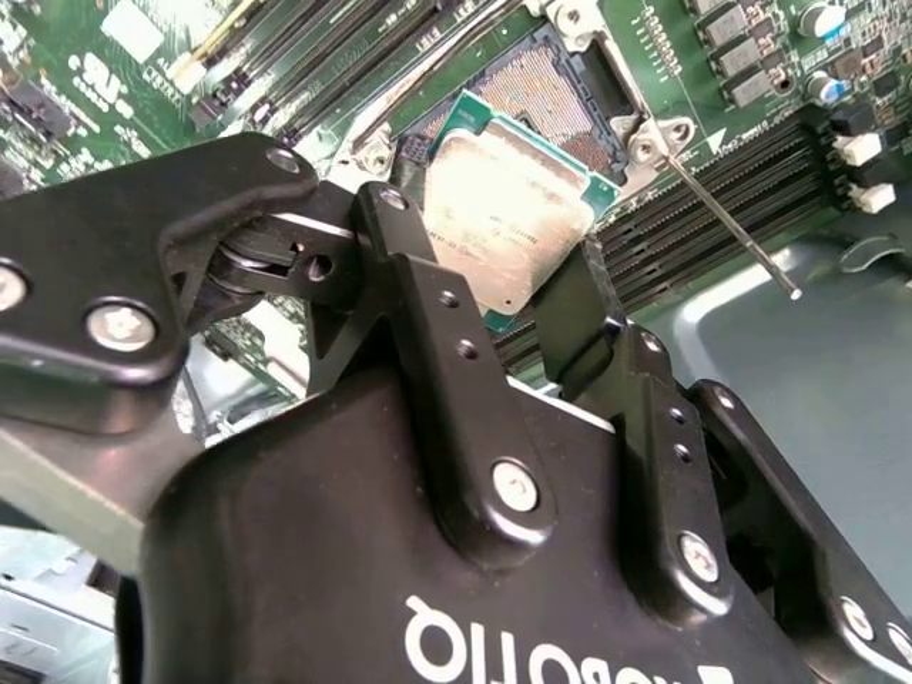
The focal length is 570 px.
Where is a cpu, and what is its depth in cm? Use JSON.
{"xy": [499, 215], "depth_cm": 14.7}
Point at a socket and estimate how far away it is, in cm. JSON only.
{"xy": [557, 101], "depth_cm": 17.4}
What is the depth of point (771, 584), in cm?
9.8
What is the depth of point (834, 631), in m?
0.082
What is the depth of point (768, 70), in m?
0.172
